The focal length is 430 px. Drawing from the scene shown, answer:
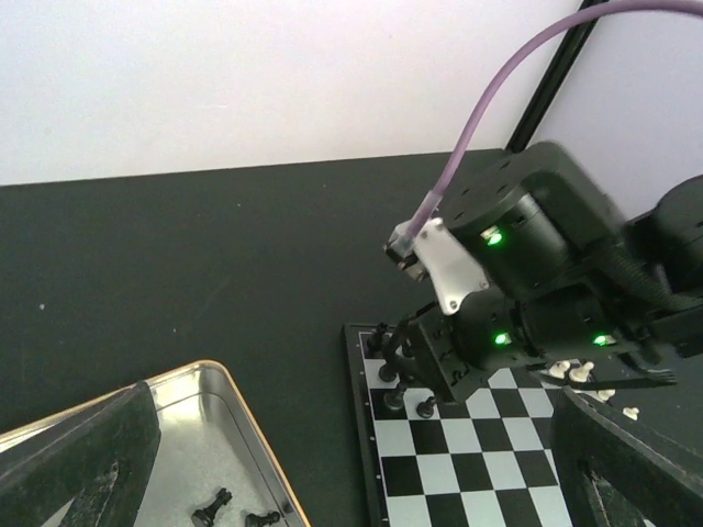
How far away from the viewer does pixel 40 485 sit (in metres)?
0.062

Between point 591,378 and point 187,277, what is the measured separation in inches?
17.90

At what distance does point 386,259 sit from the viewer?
0.557 m

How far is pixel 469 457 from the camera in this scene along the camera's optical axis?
0.371 meters

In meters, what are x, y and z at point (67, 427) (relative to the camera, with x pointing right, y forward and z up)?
(-0.048, 0.071, -0.027)

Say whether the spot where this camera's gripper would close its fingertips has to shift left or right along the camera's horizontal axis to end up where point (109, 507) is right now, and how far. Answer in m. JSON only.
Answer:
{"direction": "left", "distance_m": 0.046}

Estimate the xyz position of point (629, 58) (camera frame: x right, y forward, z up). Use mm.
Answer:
(473, 728, 355)

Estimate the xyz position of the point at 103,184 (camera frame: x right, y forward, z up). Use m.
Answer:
(-0.312, 0.534, 0.102)

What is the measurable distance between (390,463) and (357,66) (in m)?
0.550

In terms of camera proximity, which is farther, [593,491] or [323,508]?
[323,508]

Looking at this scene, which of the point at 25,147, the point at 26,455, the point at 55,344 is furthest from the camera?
the point at 25,147

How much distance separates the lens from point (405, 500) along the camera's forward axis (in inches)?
13.14

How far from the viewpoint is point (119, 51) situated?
1.606 feet

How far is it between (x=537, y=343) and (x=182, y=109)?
20.87 inches

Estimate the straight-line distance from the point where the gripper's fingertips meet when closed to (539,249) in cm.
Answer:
15.4

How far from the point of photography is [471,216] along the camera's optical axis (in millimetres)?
218

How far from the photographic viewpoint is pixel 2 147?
19.99 inches

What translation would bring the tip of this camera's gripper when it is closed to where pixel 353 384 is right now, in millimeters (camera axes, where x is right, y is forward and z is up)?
(-1, 301, -76)

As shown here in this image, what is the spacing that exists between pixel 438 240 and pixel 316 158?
18.81 inches

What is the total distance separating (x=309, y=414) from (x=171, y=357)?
136 millimetres

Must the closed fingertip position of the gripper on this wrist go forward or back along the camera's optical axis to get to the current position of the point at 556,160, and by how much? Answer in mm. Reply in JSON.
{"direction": "forward", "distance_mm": 103}

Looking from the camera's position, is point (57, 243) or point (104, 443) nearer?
point (104, 443)

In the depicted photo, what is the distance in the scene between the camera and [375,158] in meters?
0.737

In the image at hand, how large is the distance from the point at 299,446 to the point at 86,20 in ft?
1.604

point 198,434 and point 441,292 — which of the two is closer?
point 441,292

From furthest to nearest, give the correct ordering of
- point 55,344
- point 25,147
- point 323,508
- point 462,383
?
1. point 25,147
2. point 55,344
3. point 323,508
4. point 462,383

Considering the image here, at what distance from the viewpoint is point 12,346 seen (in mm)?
364
